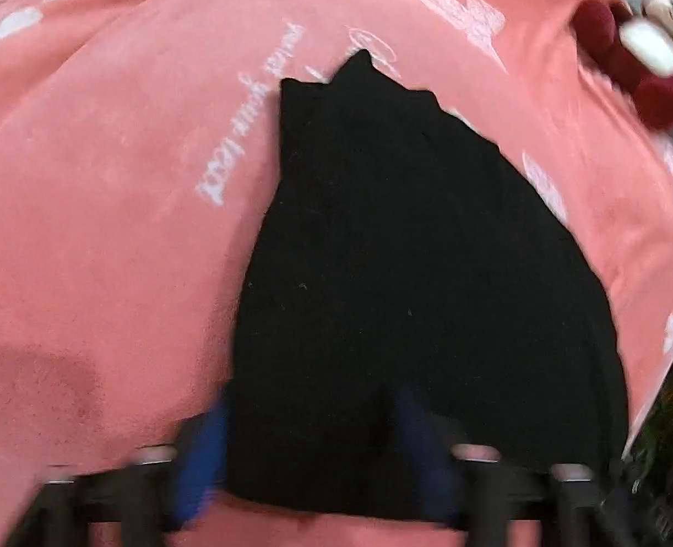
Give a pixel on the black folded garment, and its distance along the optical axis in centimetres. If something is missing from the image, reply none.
column 425, row 290, 16 cm
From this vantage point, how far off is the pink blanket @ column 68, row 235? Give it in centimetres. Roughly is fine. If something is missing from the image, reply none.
Approx. 11 cm
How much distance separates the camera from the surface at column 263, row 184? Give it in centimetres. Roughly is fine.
Approx. 16 cm
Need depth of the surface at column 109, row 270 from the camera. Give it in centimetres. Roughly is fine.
Approx. 12 cm
